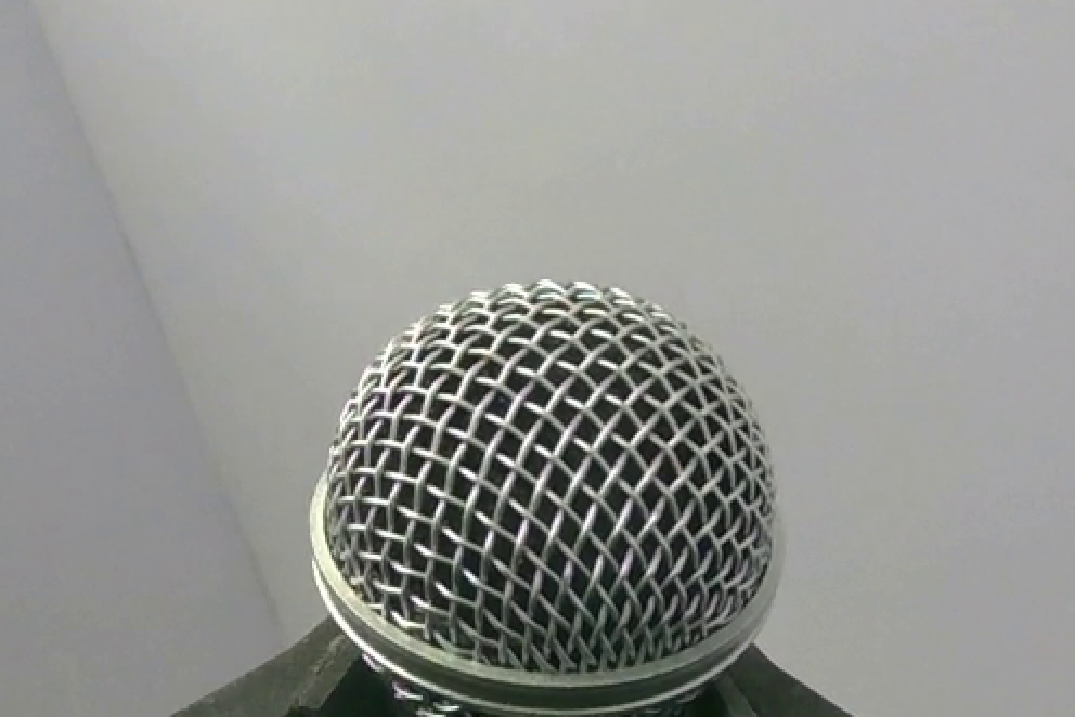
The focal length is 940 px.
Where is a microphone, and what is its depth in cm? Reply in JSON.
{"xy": [547, 540], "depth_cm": 8.7}
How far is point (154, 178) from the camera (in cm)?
60.4
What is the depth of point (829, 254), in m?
0.374
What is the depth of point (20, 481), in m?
0.571
